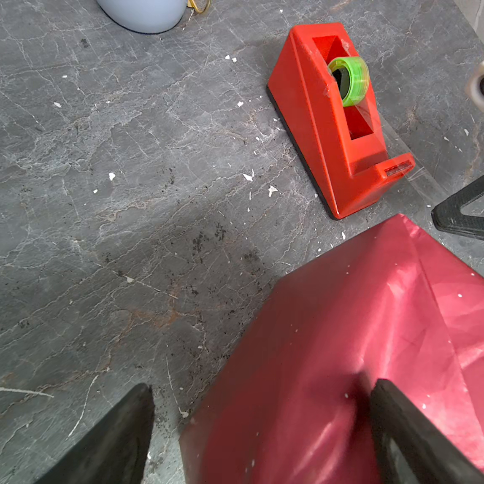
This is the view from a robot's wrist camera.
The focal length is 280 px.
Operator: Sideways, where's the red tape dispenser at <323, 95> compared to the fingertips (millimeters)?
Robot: right by 54
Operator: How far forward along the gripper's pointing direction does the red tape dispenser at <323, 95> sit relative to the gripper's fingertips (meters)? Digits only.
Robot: 0.198
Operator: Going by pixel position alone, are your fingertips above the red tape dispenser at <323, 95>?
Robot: no
